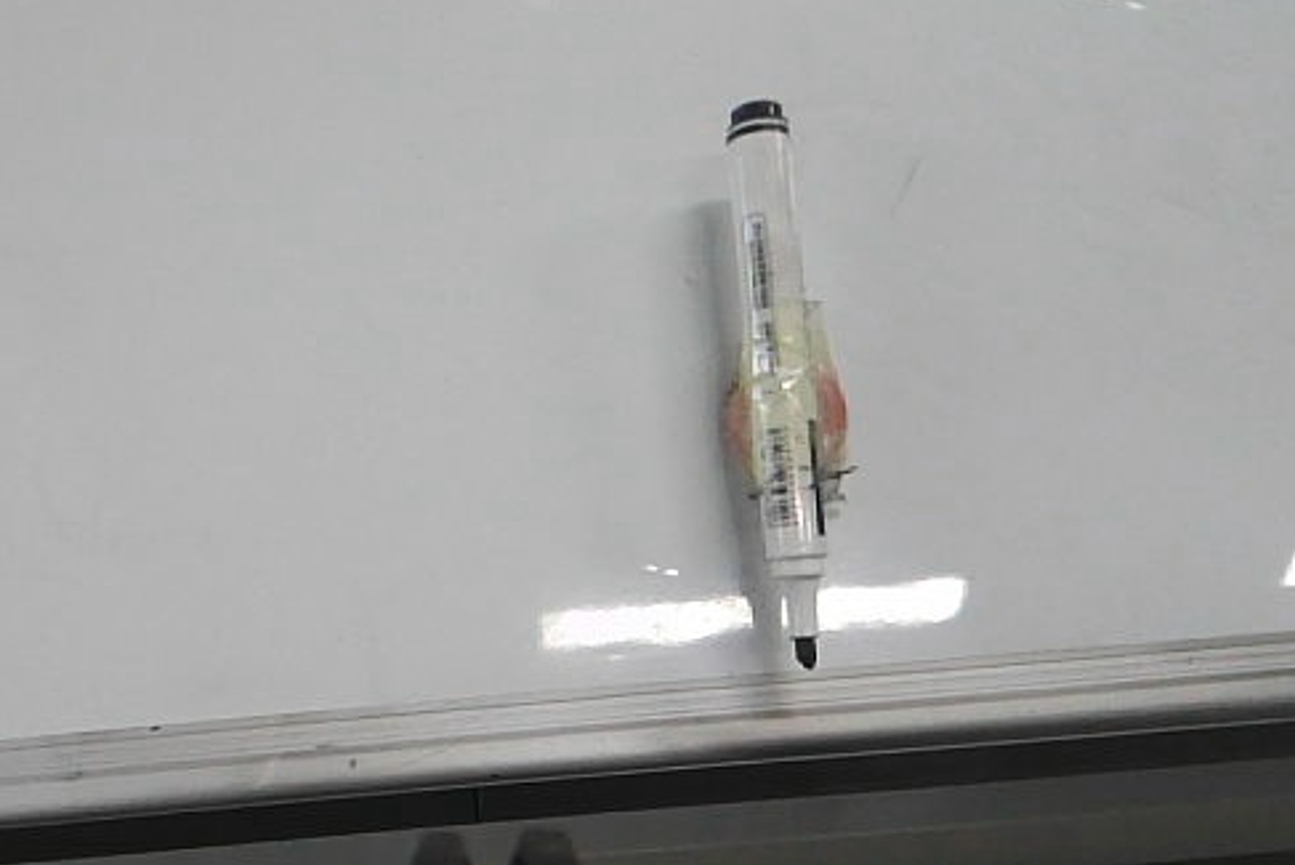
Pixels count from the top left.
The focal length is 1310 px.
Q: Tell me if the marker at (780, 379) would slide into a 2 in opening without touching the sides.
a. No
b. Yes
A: b
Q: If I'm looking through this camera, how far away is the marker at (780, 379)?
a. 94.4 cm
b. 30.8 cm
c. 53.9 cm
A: b
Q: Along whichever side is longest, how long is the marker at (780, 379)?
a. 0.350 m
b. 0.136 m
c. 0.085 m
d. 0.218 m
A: b
